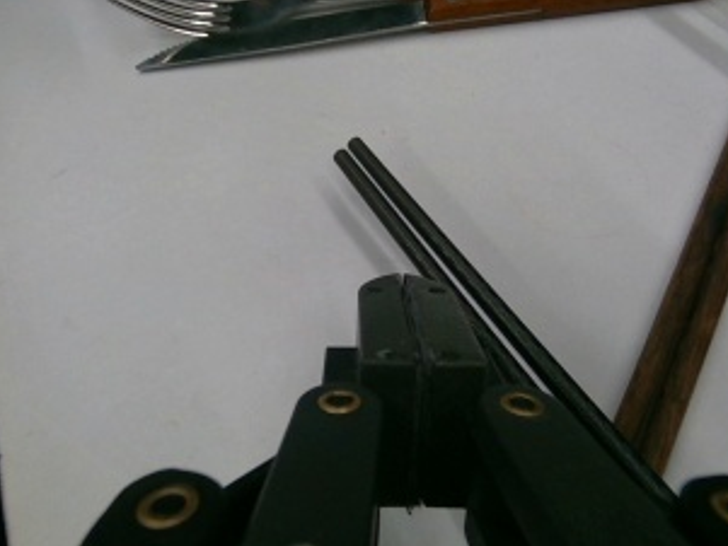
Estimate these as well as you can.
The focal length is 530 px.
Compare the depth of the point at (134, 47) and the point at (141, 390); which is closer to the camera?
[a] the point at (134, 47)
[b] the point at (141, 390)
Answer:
b
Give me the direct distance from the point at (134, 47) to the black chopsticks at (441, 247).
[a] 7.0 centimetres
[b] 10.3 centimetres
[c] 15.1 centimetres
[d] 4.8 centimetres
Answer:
c
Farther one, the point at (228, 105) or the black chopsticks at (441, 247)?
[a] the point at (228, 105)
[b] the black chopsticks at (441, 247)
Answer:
a
